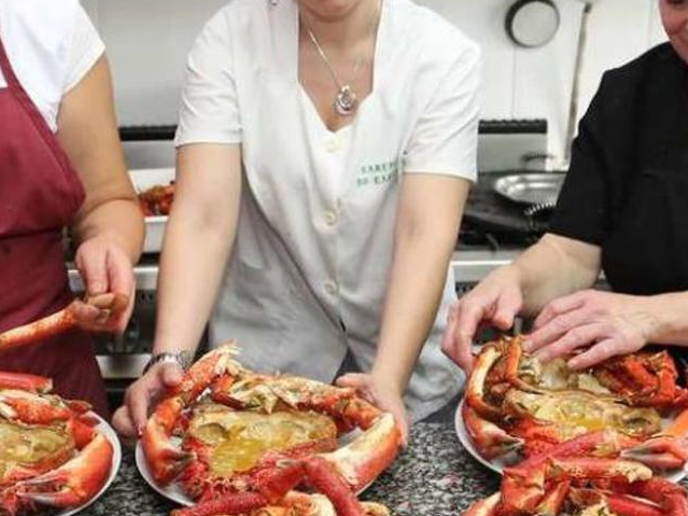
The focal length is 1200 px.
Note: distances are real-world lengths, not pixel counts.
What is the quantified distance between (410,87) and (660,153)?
0.46 m

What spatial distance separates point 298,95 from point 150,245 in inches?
34.8

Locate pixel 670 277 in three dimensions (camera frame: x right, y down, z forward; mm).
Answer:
(573, 34, 2154)

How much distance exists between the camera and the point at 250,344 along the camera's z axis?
2.48 meters

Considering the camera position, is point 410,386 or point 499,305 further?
point 410,386

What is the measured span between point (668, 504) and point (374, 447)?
1.24ft

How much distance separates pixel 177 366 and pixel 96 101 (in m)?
0.58

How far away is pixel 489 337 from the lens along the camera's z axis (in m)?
2.94

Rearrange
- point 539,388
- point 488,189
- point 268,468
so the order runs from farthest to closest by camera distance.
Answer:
point 488,189, point 539,388, point 268,468

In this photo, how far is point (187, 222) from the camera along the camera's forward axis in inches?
85.9

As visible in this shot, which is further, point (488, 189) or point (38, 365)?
point (488, 189)

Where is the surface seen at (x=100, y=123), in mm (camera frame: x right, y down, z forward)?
(-437, -242, 2128)

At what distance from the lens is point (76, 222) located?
2192 mm

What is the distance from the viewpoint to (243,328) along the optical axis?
2480 millimetres

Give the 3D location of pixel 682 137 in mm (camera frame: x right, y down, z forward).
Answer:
(592, -212, 2149)

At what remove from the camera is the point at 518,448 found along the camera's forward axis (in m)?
1.64

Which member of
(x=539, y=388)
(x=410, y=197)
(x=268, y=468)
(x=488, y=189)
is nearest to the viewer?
(x=268, y=468)

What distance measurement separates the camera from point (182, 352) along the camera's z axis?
2002 millimetres

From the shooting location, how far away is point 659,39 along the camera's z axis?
3829 millimetres

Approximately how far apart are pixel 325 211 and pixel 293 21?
0.37 metres

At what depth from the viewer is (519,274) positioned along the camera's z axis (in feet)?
6.95

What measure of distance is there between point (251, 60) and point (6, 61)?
0.47m

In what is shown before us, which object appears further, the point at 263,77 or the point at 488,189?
the point at 488,189
